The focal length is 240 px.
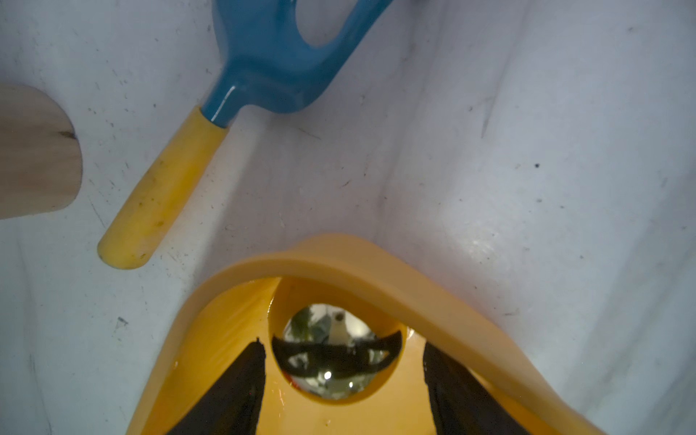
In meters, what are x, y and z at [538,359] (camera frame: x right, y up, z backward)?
(0.096, -0.068, -0.121)

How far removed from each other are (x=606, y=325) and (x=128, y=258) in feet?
0.801

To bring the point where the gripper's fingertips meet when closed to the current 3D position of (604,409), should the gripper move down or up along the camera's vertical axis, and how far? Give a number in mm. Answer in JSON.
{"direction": "down", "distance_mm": 39}

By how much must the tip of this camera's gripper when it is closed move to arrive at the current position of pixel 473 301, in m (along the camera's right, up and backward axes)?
(0.064, 0.009, -0.026)

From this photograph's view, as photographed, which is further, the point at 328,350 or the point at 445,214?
the point at 445,214

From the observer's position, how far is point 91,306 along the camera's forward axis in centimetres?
18.0

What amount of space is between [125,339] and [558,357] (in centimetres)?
27.3

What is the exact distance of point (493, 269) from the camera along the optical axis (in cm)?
11.7

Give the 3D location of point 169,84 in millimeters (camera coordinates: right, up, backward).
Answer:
(-96, 66, -134)

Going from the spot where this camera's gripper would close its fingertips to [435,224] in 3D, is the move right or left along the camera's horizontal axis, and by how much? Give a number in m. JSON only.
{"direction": "right", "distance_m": 0.044}

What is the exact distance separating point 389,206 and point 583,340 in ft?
0.356

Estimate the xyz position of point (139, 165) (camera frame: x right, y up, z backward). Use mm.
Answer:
(-124, 27, -148)

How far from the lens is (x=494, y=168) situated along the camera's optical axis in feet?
0.358

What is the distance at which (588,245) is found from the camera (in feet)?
0.353

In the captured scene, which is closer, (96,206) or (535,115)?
(535,115)

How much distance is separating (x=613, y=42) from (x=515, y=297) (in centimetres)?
10.4

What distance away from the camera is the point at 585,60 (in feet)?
0.314

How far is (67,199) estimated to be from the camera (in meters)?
0.160

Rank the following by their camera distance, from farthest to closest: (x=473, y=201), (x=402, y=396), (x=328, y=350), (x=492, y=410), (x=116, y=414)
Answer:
(x=116, y=414) > (x=402, y=396) > (x=473, y=201) > (x=328, y=350) > (x=492, y=410)

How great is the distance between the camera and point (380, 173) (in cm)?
11.9

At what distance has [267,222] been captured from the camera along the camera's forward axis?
0.137 m

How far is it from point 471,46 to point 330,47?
59 mm

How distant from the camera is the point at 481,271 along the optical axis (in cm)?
11.8

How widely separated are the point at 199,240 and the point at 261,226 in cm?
4.3

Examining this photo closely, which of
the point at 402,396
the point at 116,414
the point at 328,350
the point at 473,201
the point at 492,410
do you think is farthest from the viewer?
the point at 116,414

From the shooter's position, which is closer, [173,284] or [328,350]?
[328,350]

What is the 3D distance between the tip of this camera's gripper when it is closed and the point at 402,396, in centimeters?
7.4
